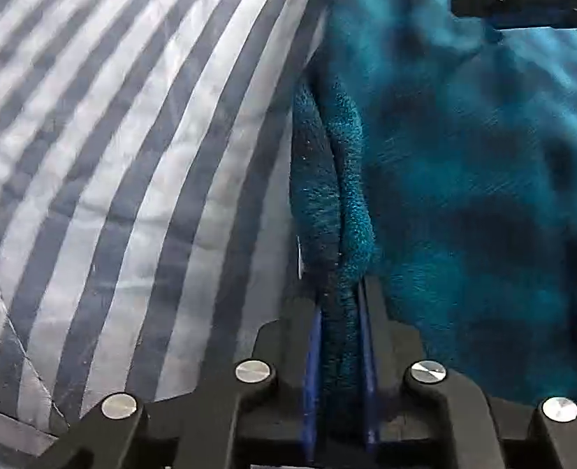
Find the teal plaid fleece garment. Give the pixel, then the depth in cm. (x=510, y=171), 19.2 cm
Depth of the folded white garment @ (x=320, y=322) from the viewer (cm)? not in the image
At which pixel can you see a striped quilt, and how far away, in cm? (x=91, y=101), 16.7 cm
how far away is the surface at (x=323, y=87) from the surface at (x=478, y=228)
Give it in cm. 9.3
